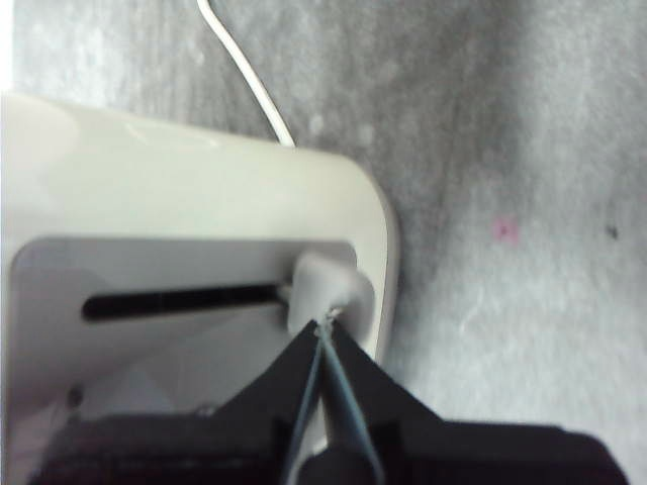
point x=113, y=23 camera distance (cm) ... 48.3
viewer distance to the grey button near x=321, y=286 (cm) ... 14.7
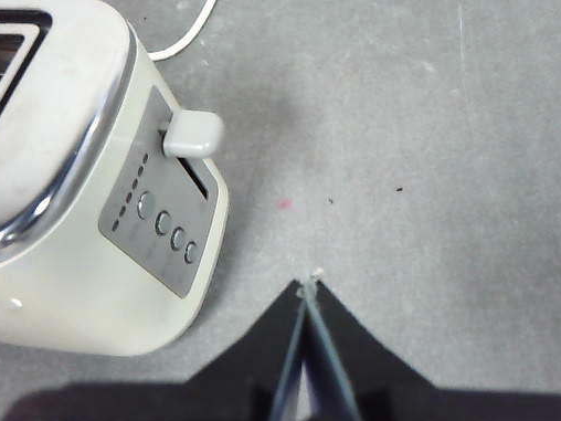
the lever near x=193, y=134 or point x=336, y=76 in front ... lever near x=193, y=134
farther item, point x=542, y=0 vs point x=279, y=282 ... point x=542, y=0
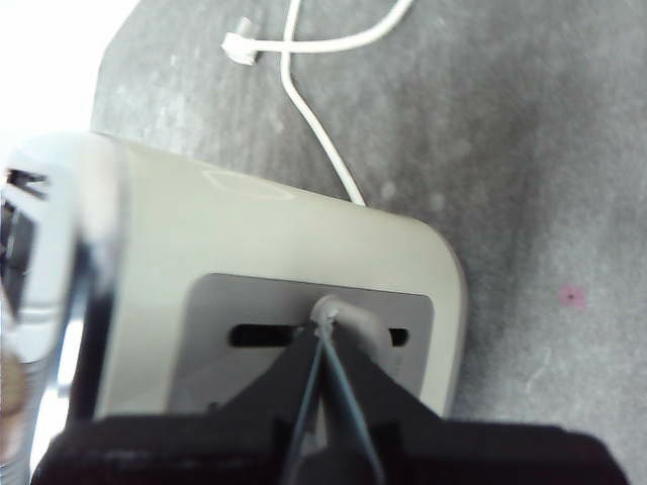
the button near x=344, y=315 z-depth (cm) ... 15.0
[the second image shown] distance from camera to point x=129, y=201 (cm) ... 24.5
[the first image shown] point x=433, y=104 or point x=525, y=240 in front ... point x=525, y=240
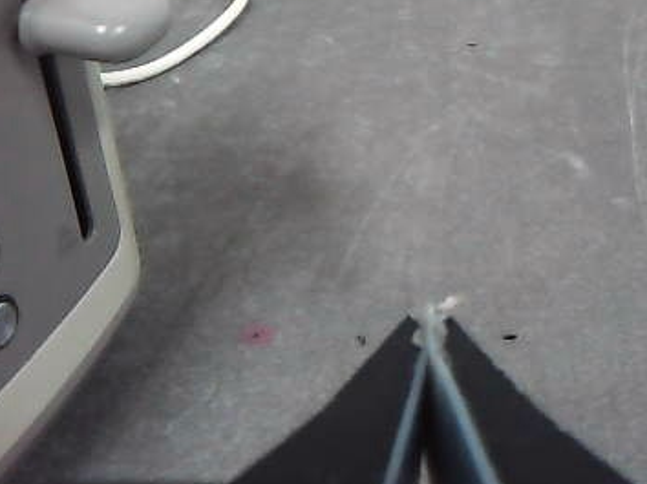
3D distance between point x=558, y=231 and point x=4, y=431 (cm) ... 21.2
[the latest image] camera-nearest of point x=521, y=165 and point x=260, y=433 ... point x=260, y=433
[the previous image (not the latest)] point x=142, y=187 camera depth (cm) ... 12.4
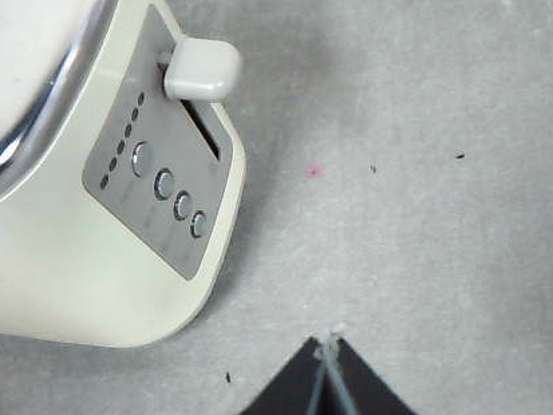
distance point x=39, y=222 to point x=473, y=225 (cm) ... 22.5
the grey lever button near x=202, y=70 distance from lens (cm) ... 25.2
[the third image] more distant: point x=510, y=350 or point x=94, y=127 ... point x=94, y=127
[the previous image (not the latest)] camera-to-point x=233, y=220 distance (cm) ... 35.1
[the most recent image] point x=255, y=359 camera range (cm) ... 33.1
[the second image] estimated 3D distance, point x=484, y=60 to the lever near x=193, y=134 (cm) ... 27.4
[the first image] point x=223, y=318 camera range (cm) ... 13.4
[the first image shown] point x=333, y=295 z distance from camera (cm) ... 14.5
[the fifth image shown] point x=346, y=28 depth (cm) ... 41.5
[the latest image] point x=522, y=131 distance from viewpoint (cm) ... 35.0
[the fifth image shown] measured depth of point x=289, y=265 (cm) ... 34.9
